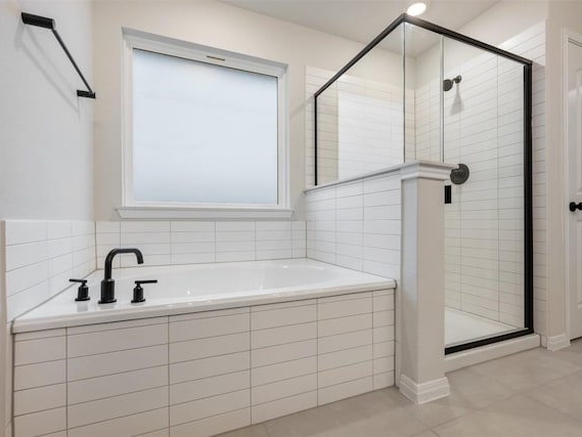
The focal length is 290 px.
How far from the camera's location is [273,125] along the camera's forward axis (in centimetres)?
246

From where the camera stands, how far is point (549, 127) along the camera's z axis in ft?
6.22

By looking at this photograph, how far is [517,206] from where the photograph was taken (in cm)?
203

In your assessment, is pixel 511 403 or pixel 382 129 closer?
pixel 511 403

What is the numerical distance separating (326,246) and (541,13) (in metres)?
2.10

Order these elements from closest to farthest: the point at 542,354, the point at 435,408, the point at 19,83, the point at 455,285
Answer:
the point at 19,83
the point at 435,408
the point at 542,354
the point at 455,285

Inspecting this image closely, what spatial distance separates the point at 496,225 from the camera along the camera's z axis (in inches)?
85.7

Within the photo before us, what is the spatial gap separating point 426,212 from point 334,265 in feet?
2.80

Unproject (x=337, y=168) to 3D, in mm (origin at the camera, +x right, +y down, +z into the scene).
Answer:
(383, -416, 2417)

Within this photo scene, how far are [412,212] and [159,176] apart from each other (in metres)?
1.73

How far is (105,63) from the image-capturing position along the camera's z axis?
1921mm

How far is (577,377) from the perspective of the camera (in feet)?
5.00

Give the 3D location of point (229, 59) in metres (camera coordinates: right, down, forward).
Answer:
(-0.48, -1.24, 2.28)

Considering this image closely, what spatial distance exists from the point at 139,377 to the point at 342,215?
143 centimetres

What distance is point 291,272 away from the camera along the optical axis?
6.89 ft

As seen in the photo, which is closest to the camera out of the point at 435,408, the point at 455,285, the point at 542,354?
the point at 435,408

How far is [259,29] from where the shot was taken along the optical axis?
2.31 m

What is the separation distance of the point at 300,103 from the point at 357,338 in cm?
188

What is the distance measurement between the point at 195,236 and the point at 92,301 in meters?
1.02

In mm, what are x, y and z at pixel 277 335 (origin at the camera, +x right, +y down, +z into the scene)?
(-56, 494, 1232)

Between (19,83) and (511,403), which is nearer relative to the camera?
(19,83)

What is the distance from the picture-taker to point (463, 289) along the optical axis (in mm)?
2348
